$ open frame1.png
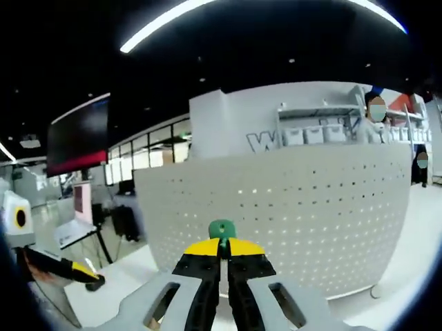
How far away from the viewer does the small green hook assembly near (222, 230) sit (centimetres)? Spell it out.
thirteen centimetres
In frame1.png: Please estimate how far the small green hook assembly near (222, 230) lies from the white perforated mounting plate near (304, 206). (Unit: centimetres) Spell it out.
sixteen centimetres
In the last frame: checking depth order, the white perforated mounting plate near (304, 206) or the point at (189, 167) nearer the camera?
the white perforated mounting plate near (304, 206)
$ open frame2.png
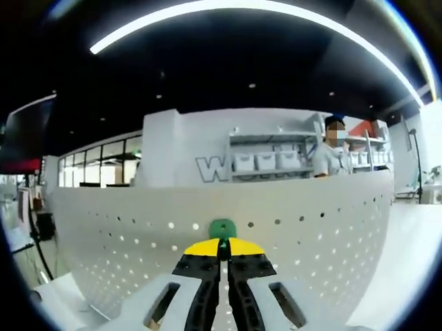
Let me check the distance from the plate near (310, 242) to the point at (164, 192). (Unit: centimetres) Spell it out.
sixteen centimetres
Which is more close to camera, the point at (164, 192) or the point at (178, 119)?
the point at (164, 192)
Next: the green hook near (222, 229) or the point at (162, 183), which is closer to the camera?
the green hook near (222, 229)
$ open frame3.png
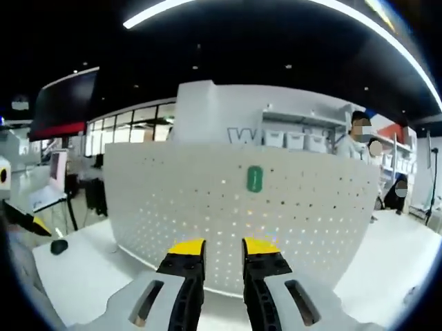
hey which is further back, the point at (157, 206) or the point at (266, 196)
the point at (157, 206)
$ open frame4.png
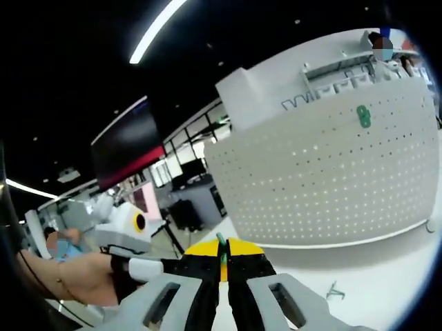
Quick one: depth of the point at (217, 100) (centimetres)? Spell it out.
three hundred seventy-four centimetres
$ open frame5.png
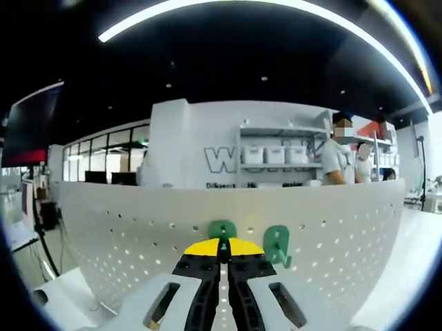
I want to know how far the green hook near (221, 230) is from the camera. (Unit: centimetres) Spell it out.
thirteen centimetres
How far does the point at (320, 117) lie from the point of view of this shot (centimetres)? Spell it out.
two hundred twenty-three centimetres
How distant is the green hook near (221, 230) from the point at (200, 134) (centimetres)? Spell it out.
two hundred seventy-one centimetres
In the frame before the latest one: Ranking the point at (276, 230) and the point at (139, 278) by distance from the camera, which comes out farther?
the point at (276, 230)
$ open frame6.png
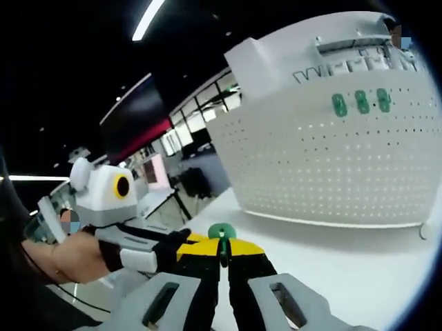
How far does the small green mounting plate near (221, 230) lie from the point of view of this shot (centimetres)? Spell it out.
thirteen centimetres
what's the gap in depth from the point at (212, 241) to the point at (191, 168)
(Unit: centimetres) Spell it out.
two hundred seventy-two centimetres
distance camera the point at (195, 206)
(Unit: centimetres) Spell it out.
two hundred seventy centimetres
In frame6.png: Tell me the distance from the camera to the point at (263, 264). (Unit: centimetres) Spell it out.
seven centimetres
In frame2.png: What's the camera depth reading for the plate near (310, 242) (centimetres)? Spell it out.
twelve centimetres
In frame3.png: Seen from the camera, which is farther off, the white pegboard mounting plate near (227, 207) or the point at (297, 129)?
the point at (297, 129)
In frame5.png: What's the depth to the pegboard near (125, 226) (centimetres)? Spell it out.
fourteen centimetres
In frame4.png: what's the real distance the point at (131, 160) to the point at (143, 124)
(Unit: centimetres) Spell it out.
twenty centimetres
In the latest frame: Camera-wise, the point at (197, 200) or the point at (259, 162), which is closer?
the point at (259, 162)
